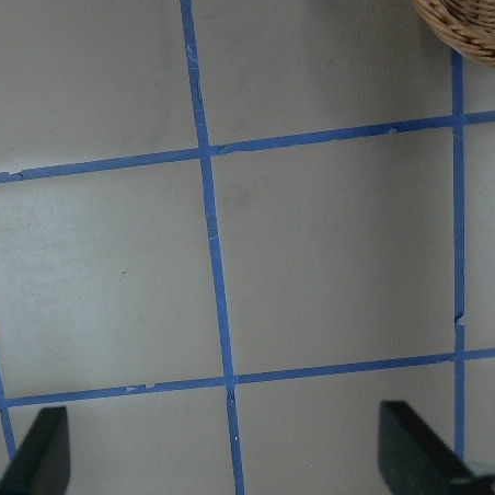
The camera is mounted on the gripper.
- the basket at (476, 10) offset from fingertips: 9.5 inches to the right, 8.6 inches up, 12.0 inches forward
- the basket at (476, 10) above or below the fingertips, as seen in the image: above
